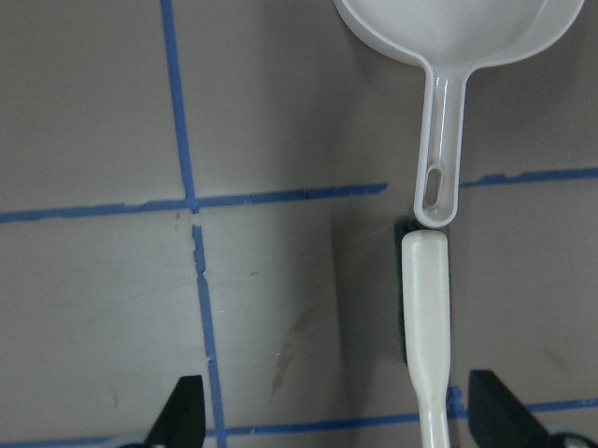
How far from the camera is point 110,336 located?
0.427m

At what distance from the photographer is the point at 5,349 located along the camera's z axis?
0.428m

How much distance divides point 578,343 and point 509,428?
1.282ft

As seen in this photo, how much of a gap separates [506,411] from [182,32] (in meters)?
0.384

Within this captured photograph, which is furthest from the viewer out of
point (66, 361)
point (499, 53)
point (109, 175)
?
point (66, 361)

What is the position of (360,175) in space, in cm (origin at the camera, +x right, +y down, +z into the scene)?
(5.5, -4.7, 40.8)

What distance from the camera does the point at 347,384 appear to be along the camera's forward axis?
438mm

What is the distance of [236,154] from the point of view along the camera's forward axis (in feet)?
1.323

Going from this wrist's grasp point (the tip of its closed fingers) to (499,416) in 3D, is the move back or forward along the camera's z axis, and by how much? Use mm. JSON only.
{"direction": "back", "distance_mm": 34}

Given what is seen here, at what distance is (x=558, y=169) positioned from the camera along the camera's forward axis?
409 mm

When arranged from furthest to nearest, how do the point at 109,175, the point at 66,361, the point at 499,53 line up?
the point at 66,361, the point at 109,175, the point at 499,53

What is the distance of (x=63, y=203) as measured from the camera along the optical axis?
1.336ft

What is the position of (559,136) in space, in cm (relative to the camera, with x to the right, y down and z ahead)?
(24.1, -8.3, 40.5)

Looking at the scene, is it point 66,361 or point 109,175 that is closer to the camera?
point 109,175

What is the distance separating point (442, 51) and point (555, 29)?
3.55 inches

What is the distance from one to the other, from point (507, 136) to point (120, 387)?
450mm

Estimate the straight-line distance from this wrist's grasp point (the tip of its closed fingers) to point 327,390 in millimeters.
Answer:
300

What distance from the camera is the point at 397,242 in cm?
41.7

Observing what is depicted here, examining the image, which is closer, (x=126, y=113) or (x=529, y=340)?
(x=126, y=113)

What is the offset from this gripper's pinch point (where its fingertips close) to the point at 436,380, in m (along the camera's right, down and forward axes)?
(0.105, 0.077, 0.215)

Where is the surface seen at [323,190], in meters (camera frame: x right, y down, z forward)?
(0.021, -0.033, 0.409)

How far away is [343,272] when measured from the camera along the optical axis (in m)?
0.421

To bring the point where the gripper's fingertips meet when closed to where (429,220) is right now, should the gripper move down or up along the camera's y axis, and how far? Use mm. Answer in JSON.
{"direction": "up", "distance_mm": 61}

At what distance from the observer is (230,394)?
439 millimetres

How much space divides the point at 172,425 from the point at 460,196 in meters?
0.361

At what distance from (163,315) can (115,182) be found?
136 millimetres

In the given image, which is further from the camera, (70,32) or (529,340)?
(529,340)
